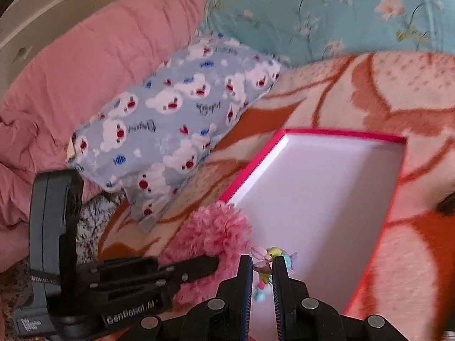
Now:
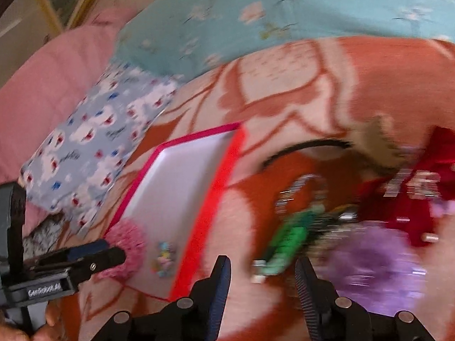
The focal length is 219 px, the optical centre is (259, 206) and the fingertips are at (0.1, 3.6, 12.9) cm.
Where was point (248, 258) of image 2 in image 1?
[433, 323]
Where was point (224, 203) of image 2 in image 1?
[397, 244]
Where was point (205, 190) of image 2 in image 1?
[360, 211]
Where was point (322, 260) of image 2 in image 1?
out of view
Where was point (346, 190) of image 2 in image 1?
out of view
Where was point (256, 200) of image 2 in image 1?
[437, 248]
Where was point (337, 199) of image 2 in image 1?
out of view
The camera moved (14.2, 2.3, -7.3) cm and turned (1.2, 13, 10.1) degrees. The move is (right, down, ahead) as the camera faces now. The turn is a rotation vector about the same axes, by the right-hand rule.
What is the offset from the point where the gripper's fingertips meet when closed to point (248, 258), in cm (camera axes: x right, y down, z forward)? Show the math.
Match in image 1: (433, 323)
Lens distortion: too large to triangulate
Depth by eye ≈ 22.4 cm
Right of the camera = (x - centre x) * depth / focal length = (248 - 259) * 22.4 / 219 = -1.1 cm
Down from the camera = (y - centre y) * depth / focal length = (258 - 206) * 22.4 / 219 = 5.3 cm
Offset = (right, down, depth) - fingertips = (-1.1, 5.3, 22.4) - (0.1, 3.6, 12.9) = (-1.2, 1.7, 9.5) cm
Would closing now pinch that exact spot? no
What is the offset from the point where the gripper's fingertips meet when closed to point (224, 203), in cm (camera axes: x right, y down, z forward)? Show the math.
Match in image 1: (397, 244)
Lens distortion: too large to triangulate
Depth by eye ≈ 28.1 cm
Right of the camera = (x - centre x) * depth / focal length = (224 - 259) * 28.1 / 219 = -4.5 cm
Down from the camera = (y - centre y) * depth / focal length = (203 - 206) * 28.1 / 219 = -0.4 cm
Offset = (right, down, depth) - fingertips = (-4.5, -0.4, 28.1) - (0.1, 3.6, 12.9) = (-4.6, -4.0, 15.2) cm
Would closing now pinch that exact spot? no
